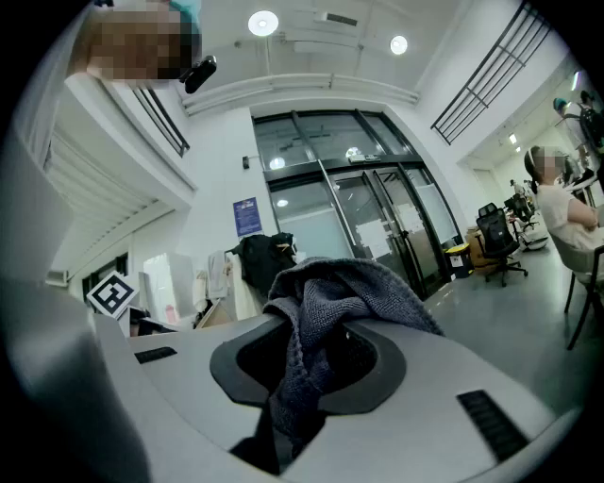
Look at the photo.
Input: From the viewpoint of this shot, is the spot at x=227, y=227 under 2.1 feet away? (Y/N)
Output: N
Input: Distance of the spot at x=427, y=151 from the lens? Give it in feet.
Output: 7.4 feet
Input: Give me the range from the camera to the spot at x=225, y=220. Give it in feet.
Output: 5.1 feet
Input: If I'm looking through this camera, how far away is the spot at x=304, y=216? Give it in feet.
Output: 6.6 feet
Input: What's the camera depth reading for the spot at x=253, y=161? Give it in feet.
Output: 5.8 feet
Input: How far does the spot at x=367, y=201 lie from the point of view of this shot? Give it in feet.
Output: 7.1 feet
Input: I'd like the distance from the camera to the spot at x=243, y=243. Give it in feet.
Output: 4.0 feet
